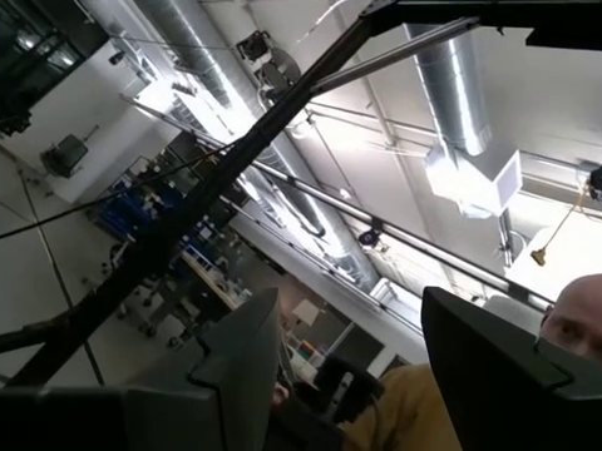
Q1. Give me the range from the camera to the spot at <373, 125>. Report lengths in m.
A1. ~3.729 m

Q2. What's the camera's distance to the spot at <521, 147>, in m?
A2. ~2.790 m

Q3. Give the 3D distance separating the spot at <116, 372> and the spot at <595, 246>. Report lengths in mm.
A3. ~3660 mm

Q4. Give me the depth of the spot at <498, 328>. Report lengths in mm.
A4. ~77 mm

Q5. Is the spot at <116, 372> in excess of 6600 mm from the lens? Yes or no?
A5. no

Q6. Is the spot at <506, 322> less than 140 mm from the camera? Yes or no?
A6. yes

